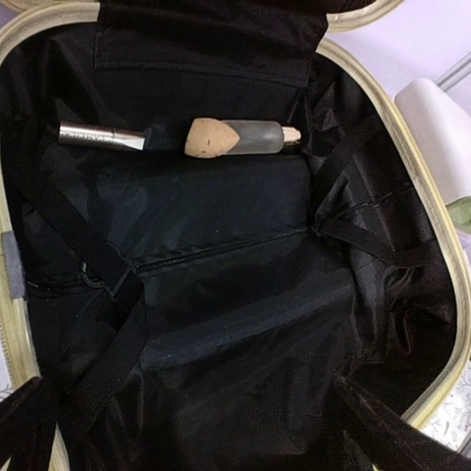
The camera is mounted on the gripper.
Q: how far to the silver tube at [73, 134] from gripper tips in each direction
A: Left: 10.2 cm, up: 4.6 cm, forward: 21.8 cm.
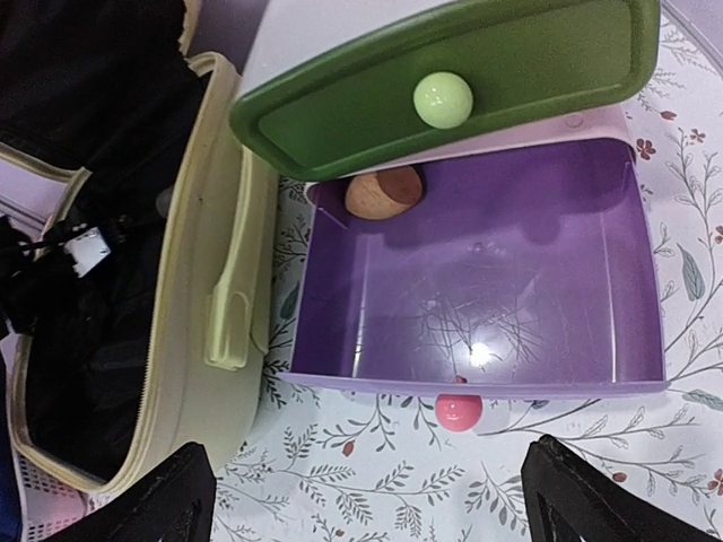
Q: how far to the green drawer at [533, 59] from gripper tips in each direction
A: Right: 6.6 cm, up: 10.8 cm, forward: 8.6 cm.
